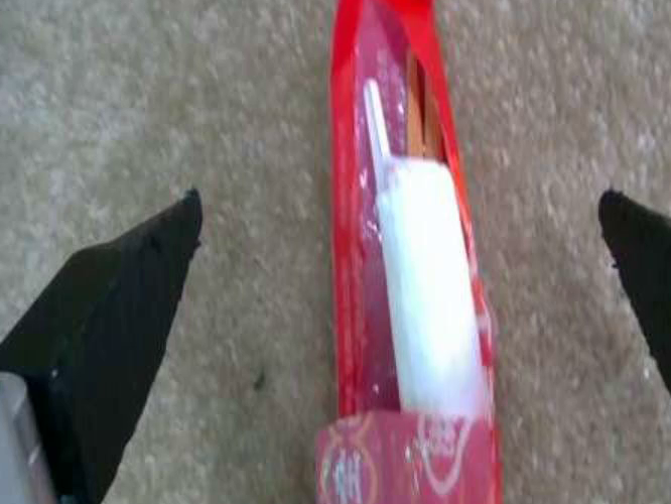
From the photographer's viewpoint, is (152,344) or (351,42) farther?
(351,42)

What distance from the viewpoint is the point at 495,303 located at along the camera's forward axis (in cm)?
15.6

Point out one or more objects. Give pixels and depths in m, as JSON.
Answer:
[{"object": "red wrapper", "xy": [404, 283], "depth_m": 0.133}]

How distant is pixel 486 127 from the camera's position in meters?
0.167

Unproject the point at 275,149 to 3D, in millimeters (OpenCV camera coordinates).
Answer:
(-22, -29, 187)

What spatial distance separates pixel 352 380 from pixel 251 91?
9.6 cm

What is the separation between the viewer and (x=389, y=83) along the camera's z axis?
154 mm

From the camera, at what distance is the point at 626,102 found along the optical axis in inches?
6.06

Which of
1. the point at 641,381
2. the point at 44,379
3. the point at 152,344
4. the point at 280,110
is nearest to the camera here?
the point at 44,379

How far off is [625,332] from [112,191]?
0.628ft

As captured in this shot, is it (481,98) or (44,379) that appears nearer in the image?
(44,379)

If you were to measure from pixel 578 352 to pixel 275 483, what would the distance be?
0.335 feet

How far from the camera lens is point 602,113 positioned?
0.156m

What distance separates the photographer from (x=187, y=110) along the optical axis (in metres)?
0.199

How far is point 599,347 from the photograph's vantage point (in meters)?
0.146

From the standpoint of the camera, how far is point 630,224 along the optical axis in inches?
4.25

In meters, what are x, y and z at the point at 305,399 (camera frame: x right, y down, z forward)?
(-0.010, 0.037, 0.169)

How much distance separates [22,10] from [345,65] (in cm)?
17.1
